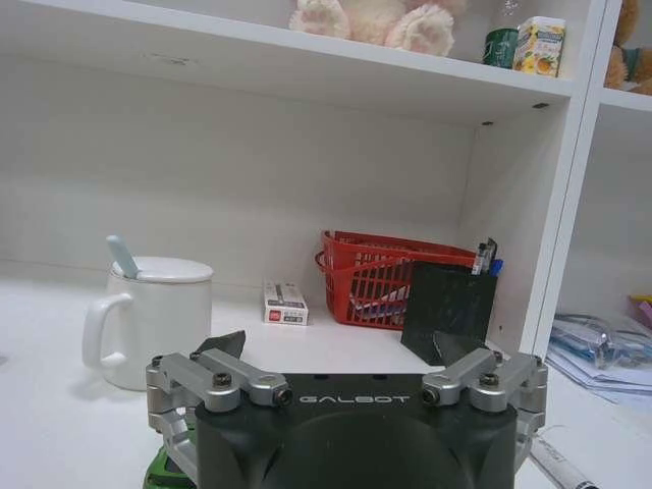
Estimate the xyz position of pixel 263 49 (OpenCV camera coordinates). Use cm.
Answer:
(-6.6, -22.2, 44.6)

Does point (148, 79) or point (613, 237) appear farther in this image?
point (613, 237)

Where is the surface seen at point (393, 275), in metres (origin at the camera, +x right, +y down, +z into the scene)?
(0.097, 0.039, 0.538)

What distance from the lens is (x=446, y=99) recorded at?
543 mm

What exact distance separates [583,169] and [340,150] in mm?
358

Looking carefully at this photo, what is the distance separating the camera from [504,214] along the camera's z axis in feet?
1.896

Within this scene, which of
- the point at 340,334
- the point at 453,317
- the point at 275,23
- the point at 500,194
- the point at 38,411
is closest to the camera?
the point at 38,411

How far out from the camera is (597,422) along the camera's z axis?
0.369 meters

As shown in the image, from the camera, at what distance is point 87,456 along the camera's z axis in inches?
9.40

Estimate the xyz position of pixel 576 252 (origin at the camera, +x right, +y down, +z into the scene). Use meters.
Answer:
(0.484, 0.011, 0.751)

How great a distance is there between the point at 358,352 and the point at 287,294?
165 mm

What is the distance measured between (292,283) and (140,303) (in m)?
0.363

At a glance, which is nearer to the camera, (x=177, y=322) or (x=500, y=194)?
(x=177, y=322)

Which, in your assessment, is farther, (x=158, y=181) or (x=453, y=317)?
(x=158, y=181)

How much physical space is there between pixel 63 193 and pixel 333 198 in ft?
1.472

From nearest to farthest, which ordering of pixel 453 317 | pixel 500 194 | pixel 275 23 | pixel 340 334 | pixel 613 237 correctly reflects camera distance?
pixel 453 317
pixel 340 334
pixel 500 194
pixel 275 23
pixel 613 237

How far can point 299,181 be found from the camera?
684 mm

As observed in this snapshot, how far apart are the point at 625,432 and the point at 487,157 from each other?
1.410 ft

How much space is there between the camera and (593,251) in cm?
75.5

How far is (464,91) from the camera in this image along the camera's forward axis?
498 millimetres

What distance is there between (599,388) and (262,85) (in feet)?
1.927

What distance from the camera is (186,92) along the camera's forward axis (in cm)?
64.8

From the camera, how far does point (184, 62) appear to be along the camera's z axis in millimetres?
534
